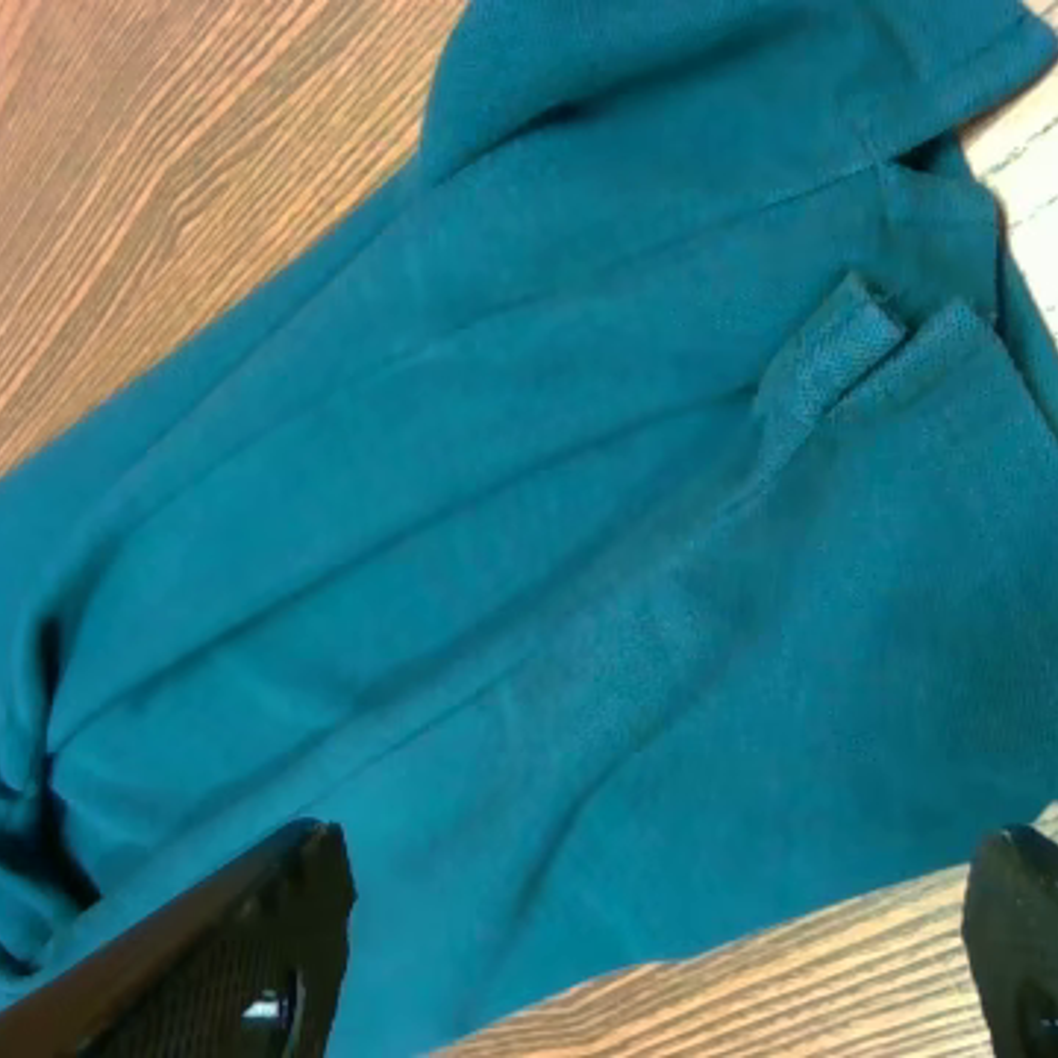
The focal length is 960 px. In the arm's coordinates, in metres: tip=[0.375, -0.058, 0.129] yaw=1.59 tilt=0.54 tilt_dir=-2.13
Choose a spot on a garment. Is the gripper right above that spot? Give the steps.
Garment: at (589, 562)
Where the gripper would land: (927, 605)
Gap right in the image ≈ -0.091 m
Gap up in the image ≈ 0.001 m
Image right, in the arm's axes = (cos(yaw), sin(yaw)) = (cos(1.59), sin(1.59)) = (-0.019, 1.000)
Image up, in the arm's axes = (-sin(yaw), cos(yaw)) = (-1.000, -0.019)
Move = gap right * image right + gap up * image up = -0.091 * (-0.019, 1.000) + 0.001 * (-1.000, -0.019) = (0.001, -0.091) m
New position = tip + move = (0.375, -0.058) + (0.001, -0.091) = (0.376, -0.149) m
Distance to move = sqrt(0.001^2 + (-0.091)^2) = 0.091 m
Lined up (within 0.02 m)? 0.091 >= 0.02, so no
